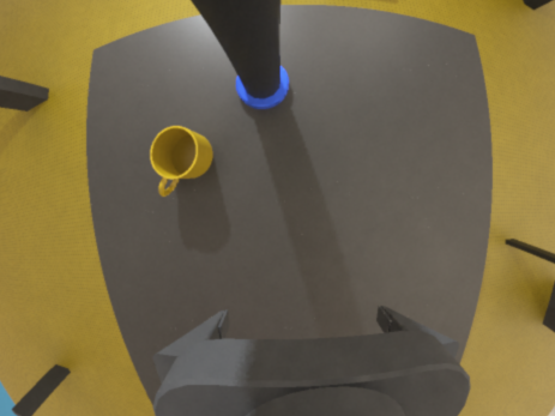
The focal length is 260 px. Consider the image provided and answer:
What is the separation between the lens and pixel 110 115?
441mm

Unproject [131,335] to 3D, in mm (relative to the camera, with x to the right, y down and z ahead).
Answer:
(-355, 290, 498)

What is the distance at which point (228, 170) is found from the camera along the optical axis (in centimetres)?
44.8

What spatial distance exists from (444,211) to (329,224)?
0.241 metres

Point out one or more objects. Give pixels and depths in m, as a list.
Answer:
- mug [179,156]: 0.444 m

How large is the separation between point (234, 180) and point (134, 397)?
2.116 meters

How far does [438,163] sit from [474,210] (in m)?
0.137

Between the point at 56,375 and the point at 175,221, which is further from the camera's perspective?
the point at 56,375

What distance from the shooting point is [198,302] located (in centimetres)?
48.0

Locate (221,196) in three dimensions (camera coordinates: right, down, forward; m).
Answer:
(-0.100, -0.022, 0.454)

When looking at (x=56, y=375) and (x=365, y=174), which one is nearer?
(x=365, y=174)

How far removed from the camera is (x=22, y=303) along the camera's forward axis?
1.405 meters

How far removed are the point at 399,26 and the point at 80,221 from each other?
69.10 inches

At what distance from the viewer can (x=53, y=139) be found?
1234mm

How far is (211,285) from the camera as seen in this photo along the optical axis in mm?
475

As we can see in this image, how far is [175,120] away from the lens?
44.0 centimetres

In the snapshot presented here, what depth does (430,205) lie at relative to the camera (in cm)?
44.3

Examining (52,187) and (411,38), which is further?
(52,187)
